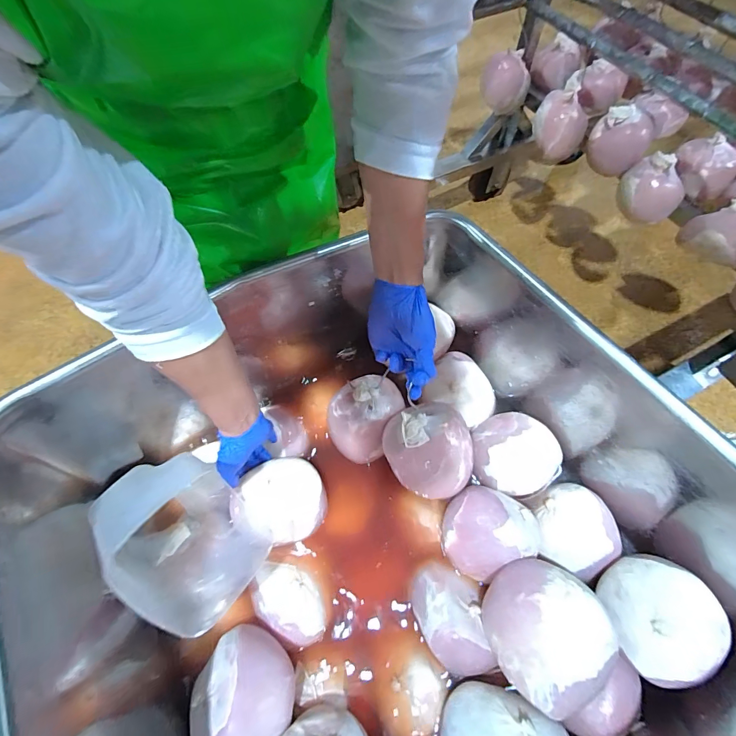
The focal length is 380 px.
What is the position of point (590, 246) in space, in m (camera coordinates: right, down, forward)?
(0.773, -0.420, 1.323)

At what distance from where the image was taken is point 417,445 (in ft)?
1.677

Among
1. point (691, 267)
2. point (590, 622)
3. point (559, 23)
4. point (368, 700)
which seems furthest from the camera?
point (691, 267)

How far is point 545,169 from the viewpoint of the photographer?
5.087 ft

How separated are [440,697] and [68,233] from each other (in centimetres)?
62.7

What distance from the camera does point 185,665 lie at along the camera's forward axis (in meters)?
0.524

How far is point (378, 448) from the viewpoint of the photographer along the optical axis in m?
0.602

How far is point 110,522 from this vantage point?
1.367 ft

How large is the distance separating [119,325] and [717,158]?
3.892ft

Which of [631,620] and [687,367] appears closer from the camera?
[631,620]

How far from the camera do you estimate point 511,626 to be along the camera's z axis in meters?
0.436

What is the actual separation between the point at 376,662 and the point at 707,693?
0.387m

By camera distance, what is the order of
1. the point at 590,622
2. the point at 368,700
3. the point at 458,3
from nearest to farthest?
the point at 458,3, the point at 590,622, the point at 368,700

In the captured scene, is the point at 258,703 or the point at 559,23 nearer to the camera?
the point at 258,703

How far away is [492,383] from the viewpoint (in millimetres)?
682

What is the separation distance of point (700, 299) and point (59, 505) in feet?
5.375

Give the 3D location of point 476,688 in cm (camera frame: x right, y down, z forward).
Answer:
(13.5, 40.0, 47.6)

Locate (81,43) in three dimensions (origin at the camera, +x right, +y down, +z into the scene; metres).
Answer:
(-0.118, -0.134, 0.157)

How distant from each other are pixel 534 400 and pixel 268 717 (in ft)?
1.810

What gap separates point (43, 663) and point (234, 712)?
0.202 m

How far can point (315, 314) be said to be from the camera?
721 mm

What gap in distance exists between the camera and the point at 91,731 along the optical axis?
1.353 ft
